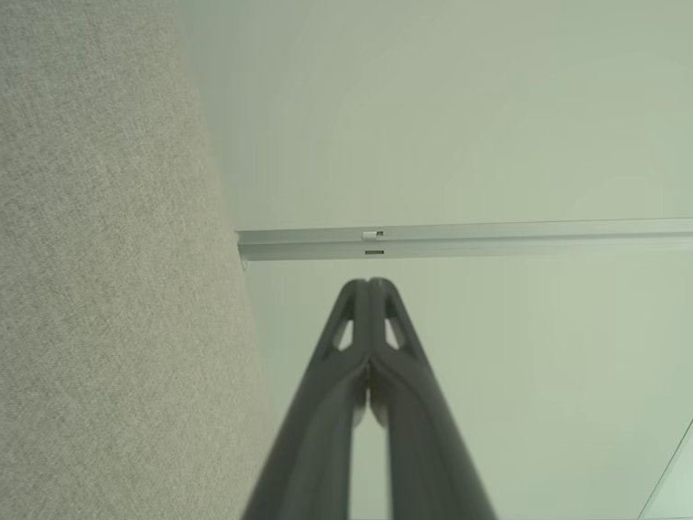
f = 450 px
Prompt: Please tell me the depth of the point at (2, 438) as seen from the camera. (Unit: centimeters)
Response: ~15.8 centimeters

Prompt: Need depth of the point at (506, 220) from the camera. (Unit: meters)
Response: ~0.647 meters

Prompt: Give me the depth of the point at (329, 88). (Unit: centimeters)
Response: ~56.6 centimeters

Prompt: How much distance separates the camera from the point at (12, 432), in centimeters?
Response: ~16.2 centimeters

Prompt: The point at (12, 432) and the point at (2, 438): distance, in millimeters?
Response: ~4 millimeters

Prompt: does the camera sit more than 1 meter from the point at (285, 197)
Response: no

